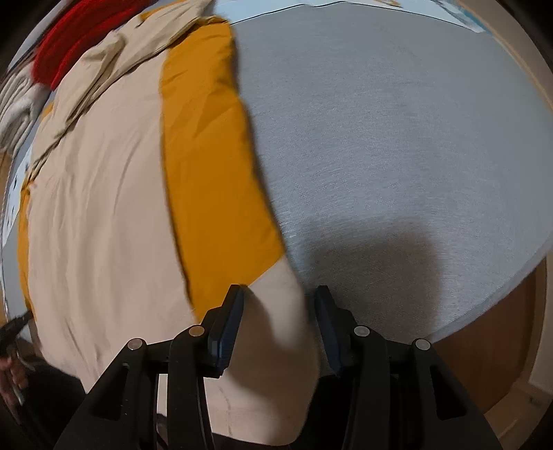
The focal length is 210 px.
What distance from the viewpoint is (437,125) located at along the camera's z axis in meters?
0.124

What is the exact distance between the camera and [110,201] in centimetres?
14.8

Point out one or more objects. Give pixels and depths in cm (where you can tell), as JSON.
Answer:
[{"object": "folded pale cloth", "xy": [14, 111]}, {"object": "grey mat", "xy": [397, 138], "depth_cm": 12.8}, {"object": "red cloth", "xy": [69, 45]}]

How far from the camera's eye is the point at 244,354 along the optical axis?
119 millimetres

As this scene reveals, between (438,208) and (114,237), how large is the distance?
257mm

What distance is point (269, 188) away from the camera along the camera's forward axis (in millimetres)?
137

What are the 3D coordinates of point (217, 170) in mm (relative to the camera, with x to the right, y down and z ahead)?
(-40, -42, 134)

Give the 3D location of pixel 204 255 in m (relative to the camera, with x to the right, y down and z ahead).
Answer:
(-0.048, 0.014, 0.132)

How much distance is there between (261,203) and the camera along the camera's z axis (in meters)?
0.130

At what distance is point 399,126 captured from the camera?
0.129 metres

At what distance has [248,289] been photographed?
125 millimetres

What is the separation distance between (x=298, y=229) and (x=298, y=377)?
0.096 metres

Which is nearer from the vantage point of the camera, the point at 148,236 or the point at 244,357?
the point at 244,357

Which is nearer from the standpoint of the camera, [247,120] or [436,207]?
[436,207]

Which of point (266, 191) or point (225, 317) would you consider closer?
point (225, 317)

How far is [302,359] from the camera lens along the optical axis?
0.116m

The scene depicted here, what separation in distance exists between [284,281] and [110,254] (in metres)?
0.154
